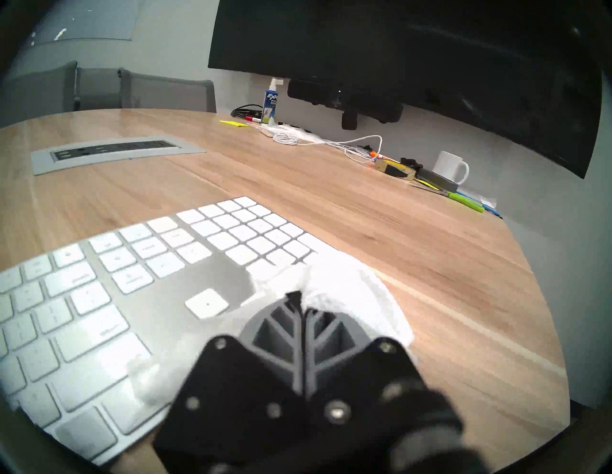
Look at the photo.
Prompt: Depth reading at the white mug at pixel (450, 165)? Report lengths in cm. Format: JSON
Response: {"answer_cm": 69.7}

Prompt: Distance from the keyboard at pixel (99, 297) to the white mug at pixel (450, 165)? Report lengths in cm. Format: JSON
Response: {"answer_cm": 86.2}

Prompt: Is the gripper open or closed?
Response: The gripper appears to be closed.

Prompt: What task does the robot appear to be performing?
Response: It appears to be wiping a keyboard with a white cloth or tissue.

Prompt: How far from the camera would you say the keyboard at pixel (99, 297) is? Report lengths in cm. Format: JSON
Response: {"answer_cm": 9.3}

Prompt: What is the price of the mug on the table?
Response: Cannot be determined from the photo.

